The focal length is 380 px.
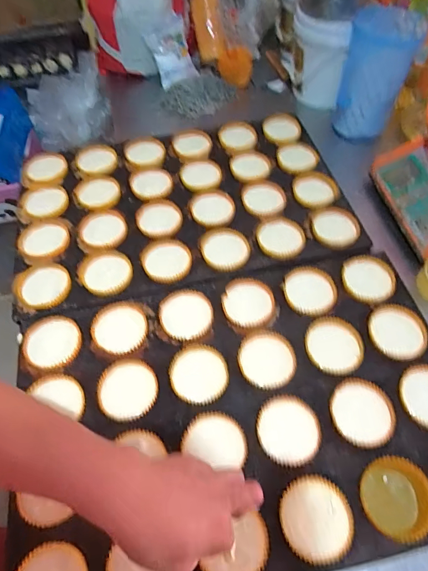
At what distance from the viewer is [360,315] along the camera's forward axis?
54.7cm

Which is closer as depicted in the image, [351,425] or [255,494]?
[255,494]

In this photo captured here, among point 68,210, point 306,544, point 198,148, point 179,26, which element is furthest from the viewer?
point 179,26

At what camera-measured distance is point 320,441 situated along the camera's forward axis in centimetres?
45.7

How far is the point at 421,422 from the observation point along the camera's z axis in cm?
46.4

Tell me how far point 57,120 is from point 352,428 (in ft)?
3.535

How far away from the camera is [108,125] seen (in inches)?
41.54

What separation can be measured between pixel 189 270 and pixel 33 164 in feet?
1.343

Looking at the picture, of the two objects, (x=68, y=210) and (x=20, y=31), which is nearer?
(x=68, y=210)

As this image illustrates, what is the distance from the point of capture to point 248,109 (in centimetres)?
93.9

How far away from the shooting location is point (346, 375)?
1.630ft

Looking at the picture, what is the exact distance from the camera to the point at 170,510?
0.932 ft

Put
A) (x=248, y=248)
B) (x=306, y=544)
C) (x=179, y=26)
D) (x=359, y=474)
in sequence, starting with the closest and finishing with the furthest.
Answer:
(x=306, y=544) → (x=359, y=474) → (x=248, y=248) → (x=179, y=26)

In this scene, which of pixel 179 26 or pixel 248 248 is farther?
pixel 179 26

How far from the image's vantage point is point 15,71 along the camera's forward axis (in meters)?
1.119

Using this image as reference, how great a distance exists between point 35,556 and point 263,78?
3.403 feet

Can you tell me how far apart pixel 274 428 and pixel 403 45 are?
0.711 metres

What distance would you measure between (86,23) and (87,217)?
26.41 inches

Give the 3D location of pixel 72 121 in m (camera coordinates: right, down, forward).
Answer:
(-0.390, -0.451, 1.057)

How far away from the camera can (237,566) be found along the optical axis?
0.388 metres

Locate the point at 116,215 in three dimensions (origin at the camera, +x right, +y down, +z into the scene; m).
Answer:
(-0.174, -0.124, 0.680)

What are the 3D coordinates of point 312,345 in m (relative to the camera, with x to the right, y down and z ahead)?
(0.137, 0.083, 0.520)

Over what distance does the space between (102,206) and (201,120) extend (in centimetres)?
37.0
